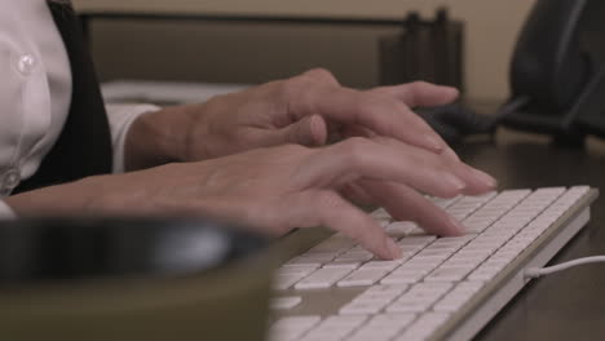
Prompt: Compute the depth of the shirt cuff at <122, 127> in camera coordinates.
(1) 155 mm
(2) 291 mm
(3) 545 mm
(4) 1021 mm
Response: (4)

Prompt: Can you tell me which is farther away, the surface at <264, 39> or the surface at <220, 277>?
(1) the surface at <220, 277>
(2) the surface at <264, 39>
Response: (2)

Prompt: Along the viewing direction, how far away is the keyboard key at <322, 278>?
(1) 348 mm
(2) 694 mm
Response: (2)

Prompt: Distance of the surface at <250, 114> from camera < 400 mm?
(1) Yes
(2) No
Response: (2)

Prompt: How far back from the lens is the surface at <406, 227>?
(1) 436 mm
(2) 793 mm
(3) 239 mm
Response: (2)

Prompt: Checking: how far is the keyboard key at <322, 278> from the shirt cuff at <122, 127>?
(1) 170 mm
(2) 80 mm
(3) 759 mm
(4) 359 mm
Response: (4)

